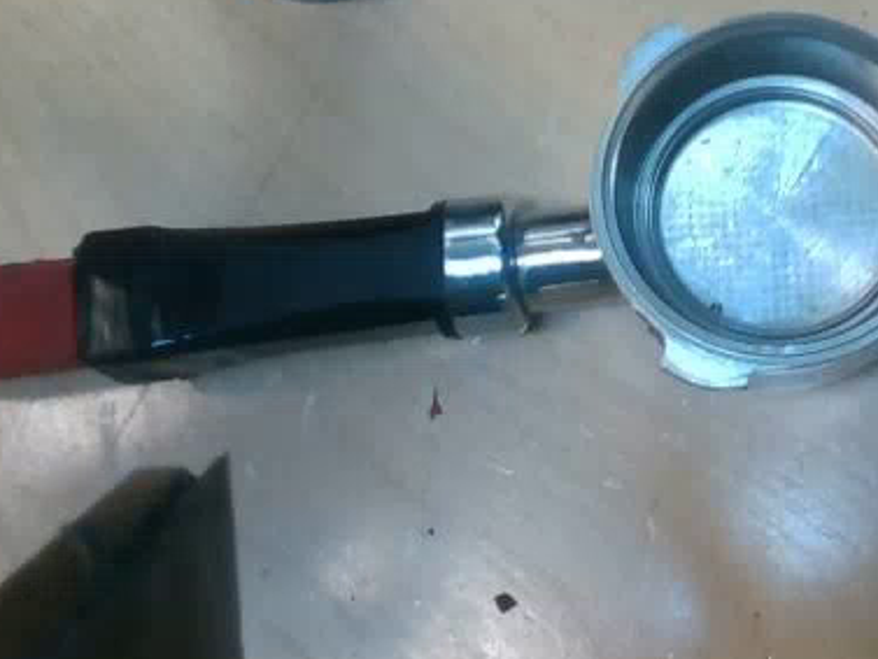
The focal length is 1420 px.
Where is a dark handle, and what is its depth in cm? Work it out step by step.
Pixel: (201, 296)
Edge pixels: (77, 308), (443, 281)
Apparent span = sqrt((443 - 77)**2 + (308 - 281)**2) = 367 px
True span ~ 6.9 cm
Depth = focal length * true span / apparent span = 1420 * 6.9 / 367 = 26.7 cm
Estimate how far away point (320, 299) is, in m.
0.256
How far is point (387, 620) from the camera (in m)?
0.269
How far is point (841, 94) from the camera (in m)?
0.243
